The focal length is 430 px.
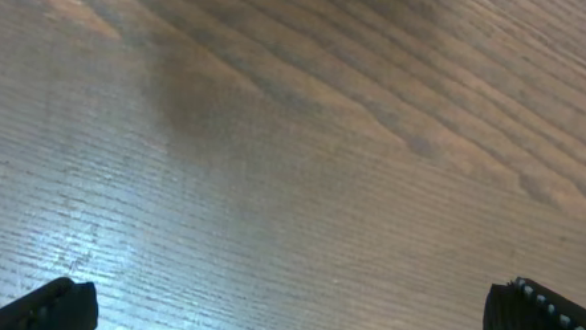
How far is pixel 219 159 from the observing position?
0.726 feet

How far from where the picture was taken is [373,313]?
0.829ft

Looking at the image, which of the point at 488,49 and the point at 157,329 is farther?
the point at 488,49

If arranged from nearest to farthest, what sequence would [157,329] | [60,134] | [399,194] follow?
[60,134] → [157,329] → [399,194]

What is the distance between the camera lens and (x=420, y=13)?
236 millimetres

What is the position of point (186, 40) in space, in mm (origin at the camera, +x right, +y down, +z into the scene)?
(-53, -61, 210)

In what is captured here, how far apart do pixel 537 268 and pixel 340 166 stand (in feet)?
0.50

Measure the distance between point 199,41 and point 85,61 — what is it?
0.177 feet

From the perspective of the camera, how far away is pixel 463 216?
25.9cm

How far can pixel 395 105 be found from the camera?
0.787 ft

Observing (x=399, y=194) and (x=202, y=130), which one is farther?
(x=399, y=194)

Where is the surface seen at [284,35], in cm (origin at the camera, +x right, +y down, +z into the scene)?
(-0.5, -6.7, 22.1)

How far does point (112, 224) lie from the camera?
21.3 cm

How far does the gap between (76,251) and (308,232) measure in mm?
117

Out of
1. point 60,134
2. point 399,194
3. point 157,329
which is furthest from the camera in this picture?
point 399,194

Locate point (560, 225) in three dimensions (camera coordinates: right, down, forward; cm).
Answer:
(17.2, 3.9, 27.6)

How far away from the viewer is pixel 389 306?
0.835ft

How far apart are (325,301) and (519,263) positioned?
129 mm

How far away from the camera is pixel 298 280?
240mm

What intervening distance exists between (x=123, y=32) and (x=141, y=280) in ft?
0.40

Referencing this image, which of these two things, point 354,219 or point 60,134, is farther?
point 354,219

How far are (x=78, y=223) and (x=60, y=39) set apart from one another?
0.09 m

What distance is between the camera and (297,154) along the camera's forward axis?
0.756ft
